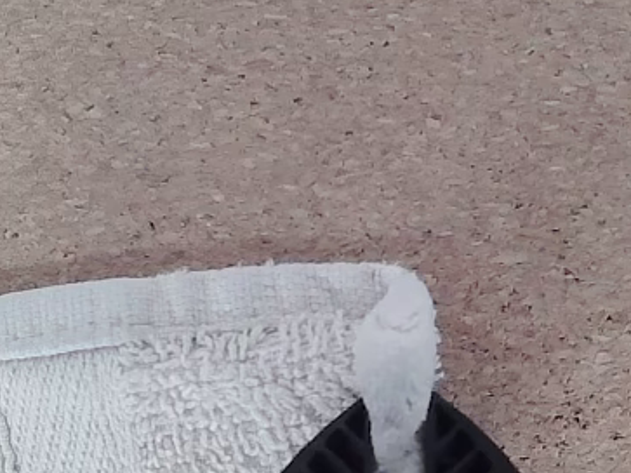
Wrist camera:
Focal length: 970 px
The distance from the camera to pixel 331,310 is 13 centimetres.
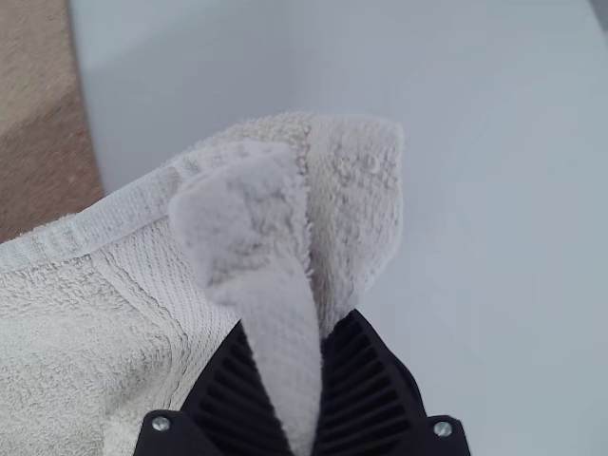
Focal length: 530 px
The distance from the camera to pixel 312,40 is 16 centimetres.
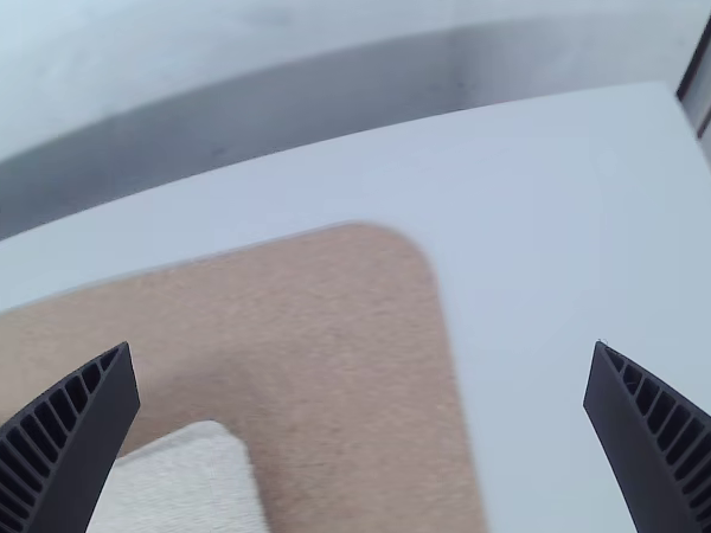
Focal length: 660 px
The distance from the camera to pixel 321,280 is 32 centimetres.
